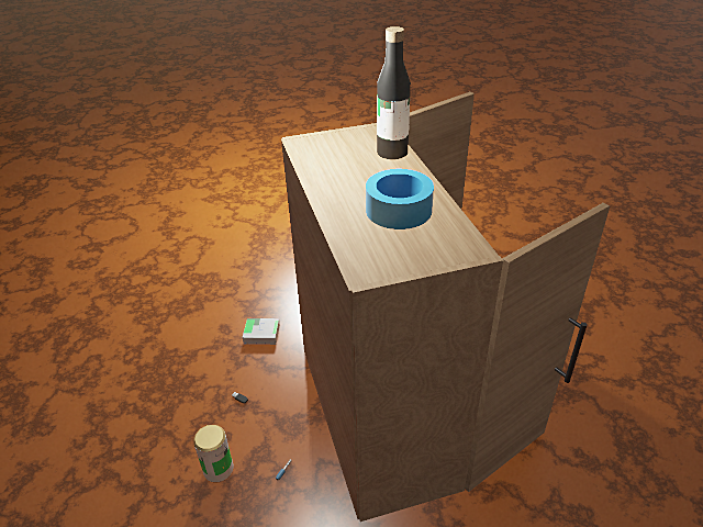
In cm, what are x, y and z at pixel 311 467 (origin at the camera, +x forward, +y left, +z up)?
(131.1, 8.9, -45.2)

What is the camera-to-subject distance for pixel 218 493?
4.157 ft

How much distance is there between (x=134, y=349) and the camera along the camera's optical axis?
1607 millimetres

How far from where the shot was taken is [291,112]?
2795 mm

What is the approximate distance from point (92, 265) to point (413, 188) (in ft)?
4.326

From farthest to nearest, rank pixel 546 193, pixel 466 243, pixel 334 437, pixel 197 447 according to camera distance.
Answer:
pixel 546 193 > pixel 334 437 > pixel 197 447 > pixel 466 243

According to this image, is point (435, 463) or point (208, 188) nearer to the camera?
point (435, 463)

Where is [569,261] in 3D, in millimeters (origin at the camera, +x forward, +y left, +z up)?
(991, -365, 3)

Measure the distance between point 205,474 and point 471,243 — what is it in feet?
2.586

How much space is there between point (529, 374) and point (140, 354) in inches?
40.23

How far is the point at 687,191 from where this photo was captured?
7.093 ft

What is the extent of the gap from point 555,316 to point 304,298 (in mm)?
547

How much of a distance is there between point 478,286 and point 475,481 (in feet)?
1.826

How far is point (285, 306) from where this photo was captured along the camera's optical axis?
1.727 m

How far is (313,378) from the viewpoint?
149.3 centimetres

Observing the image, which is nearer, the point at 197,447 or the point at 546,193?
the point at 197,447

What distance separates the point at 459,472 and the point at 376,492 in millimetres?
180

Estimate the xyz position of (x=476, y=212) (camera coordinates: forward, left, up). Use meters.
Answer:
(2.090, -0.440, 0.180)

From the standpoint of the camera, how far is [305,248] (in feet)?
3.825

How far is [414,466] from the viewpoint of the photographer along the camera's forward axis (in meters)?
1.141

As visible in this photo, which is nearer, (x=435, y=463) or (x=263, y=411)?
(x=435, y=463)

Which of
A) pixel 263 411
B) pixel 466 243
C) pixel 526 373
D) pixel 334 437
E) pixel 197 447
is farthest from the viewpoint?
pixel 263 411

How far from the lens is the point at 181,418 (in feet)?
4.668
